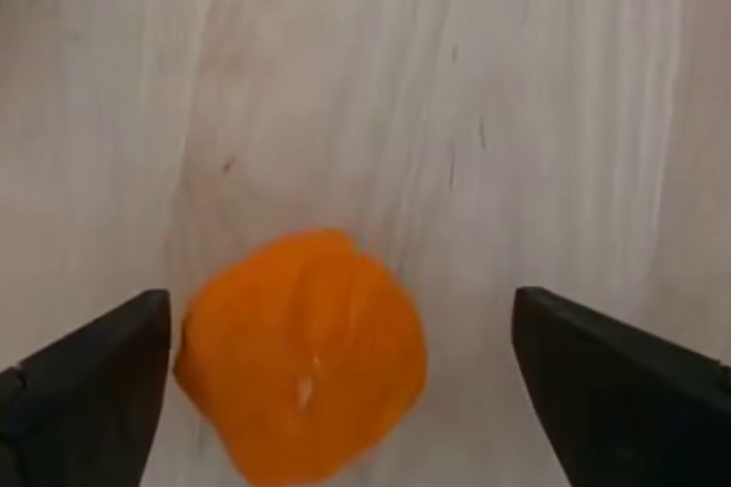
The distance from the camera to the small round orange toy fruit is 3.7 inches.
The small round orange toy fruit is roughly 1.4 inches across.
